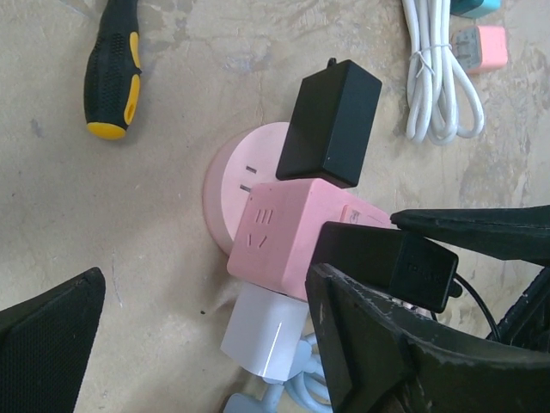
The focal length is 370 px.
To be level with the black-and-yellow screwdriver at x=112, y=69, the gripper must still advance 0.10 m.
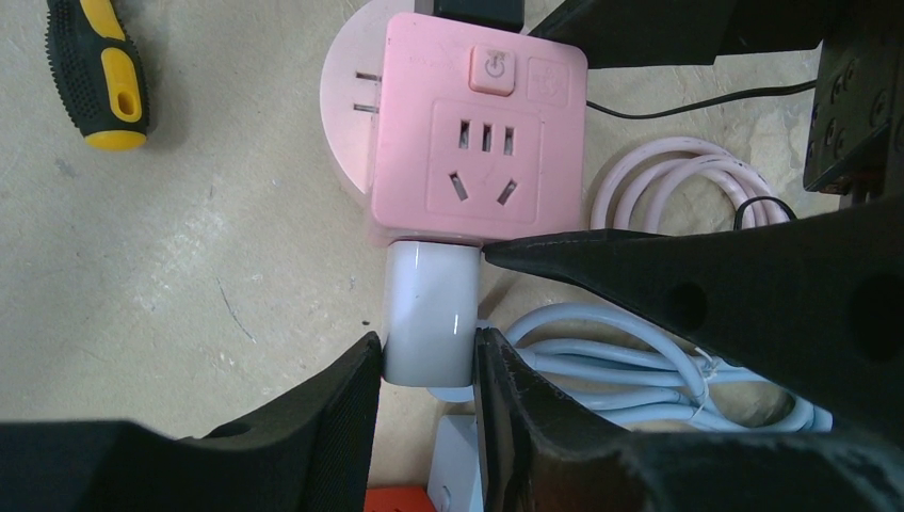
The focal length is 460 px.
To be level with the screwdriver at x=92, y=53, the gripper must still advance 0.09 m.
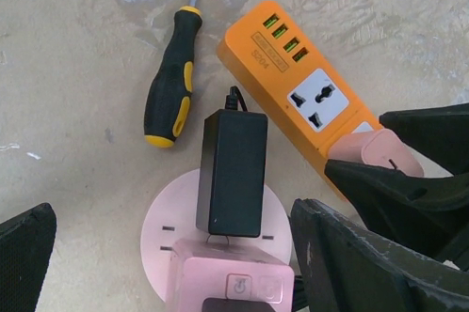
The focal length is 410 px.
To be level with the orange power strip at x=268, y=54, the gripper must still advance 0.15 m.
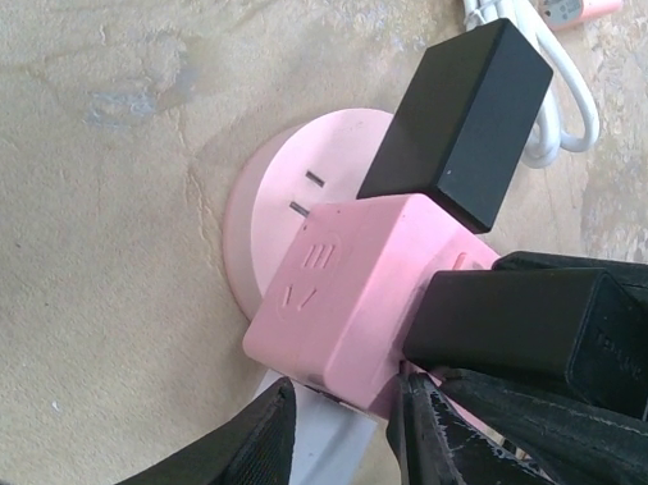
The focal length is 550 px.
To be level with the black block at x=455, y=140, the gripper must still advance 0.07 m.
